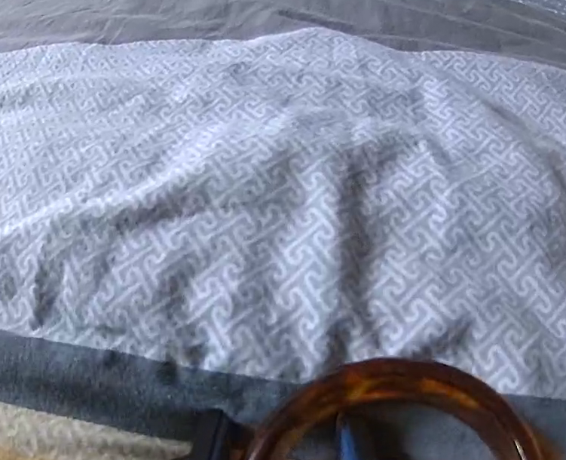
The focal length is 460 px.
Operator: How far is the surface at <221, 274> from where the picture was taken in cm?
Robot: About 12.4 cm
Operator: How far is the surface at <396, 111> from where the picture was taken in cm?
Robot: About 17.8 cm
Operator: How far is the surface at <65, 116> from where the picture was taken in cm?
Robot: About 18.4 cm
Operator: How far is the surface at <35, 55> from where the picture was taken in cm?
Robot: About 23.2 cm
Operator: How far is the surface at <98, 227> from where the picture was taken in cm?
Robot: About 13.6 cm
Operator: How far is the surface at <328, 304> from where the picture was taken in cm?
Robot: About 11.7 cm
Operator: Given 20 cm, is the surface at <128, 277> nearer the camera than that? (Y/N)
Robot: Y
